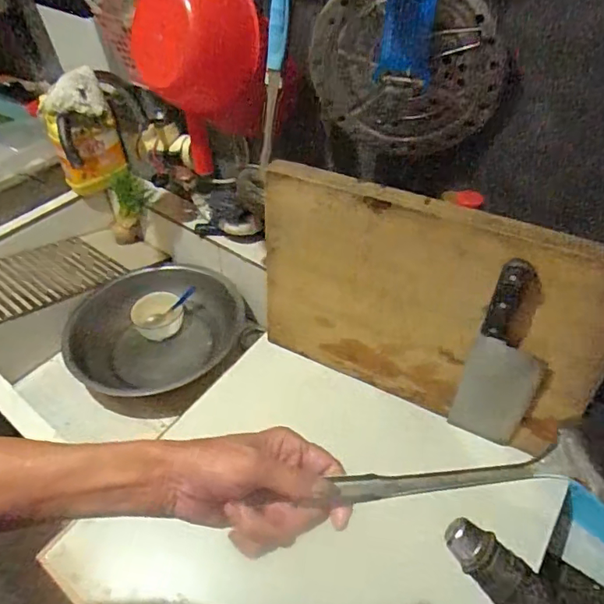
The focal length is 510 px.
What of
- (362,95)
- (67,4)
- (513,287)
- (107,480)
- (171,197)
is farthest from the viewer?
(171,197)

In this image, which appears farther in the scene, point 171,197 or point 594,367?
point 171,197

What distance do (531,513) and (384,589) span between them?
0.202 m

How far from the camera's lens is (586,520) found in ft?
2.146

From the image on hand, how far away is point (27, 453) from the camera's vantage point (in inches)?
15.12

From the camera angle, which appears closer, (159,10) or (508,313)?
(508,313)

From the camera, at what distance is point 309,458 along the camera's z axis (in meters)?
0.377

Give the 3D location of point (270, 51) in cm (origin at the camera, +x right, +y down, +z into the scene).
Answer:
(-3.9, -31.7, 62.5)

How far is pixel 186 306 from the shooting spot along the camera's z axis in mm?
1152

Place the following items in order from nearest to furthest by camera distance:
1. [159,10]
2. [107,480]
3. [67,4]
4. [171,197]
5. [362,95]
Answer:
[107,480] < [362,95] < [159,10] < [67,4] < [171,197]

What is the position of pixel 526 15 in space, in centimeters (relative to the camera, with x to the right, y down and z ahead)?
(22.6, -28.9, 49.4)

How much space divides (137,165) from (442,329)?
2.964 ft

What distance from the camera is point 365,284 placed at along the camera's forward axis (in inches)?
26.30

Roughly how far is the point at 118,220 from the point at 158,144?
1.153ft

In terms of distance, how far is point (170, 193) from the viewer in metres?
1.216

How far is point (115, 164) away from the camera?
48.24 inches

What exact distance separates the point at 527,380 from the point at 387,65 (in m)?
0.414

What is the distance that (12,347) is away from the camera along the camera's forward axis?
102.3cm

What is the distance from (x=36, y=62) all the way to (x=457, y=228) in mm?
1309

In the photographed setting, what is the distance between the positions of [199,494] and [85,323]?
2.728 ft

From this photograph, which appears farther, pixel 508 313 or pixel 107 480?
pixel 508 313

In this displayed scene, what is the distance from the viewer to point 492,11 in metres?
0.503

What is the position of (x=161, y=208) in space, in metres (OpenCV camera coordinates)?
(-0.338, -0.228, 1.219)
